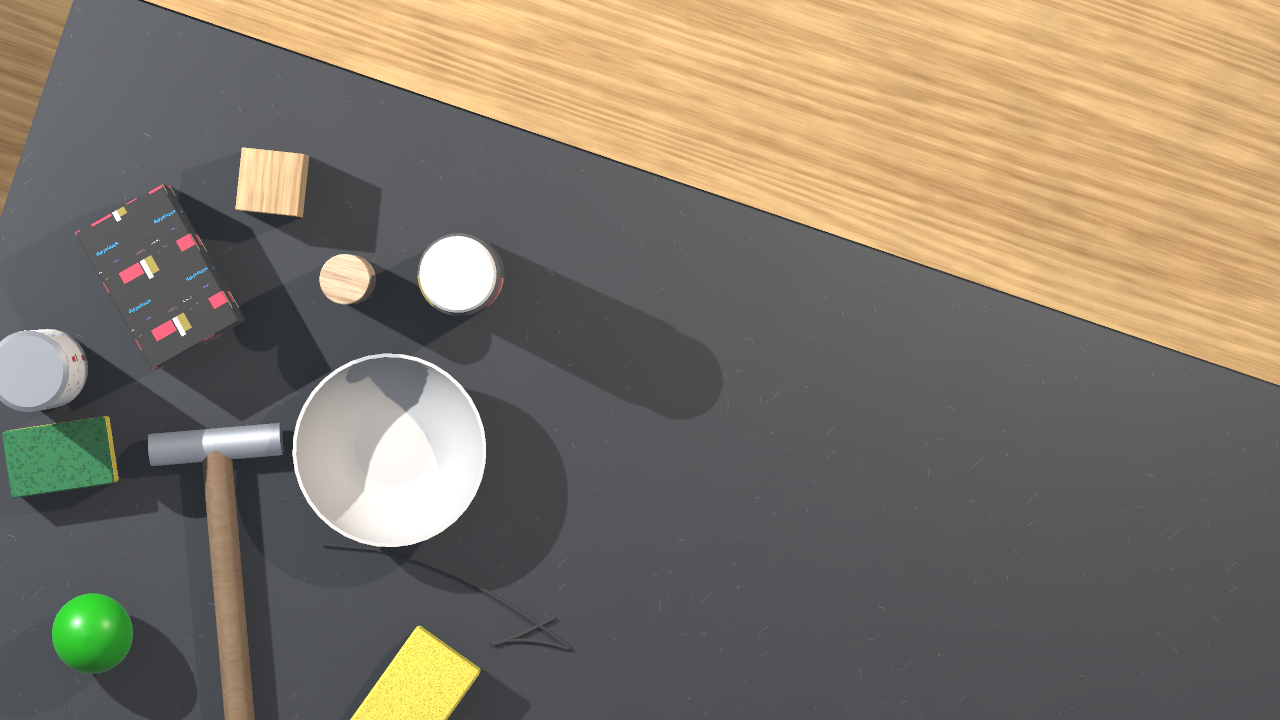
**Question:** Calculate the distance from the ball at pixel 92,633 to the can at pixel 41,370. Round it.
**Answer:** 0.2 m

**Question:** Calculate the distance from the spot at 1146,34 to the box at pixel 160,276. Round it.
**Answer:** 1.2 m

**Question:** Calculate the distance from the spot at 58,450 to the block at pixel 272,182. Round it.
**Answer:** 0.3 m

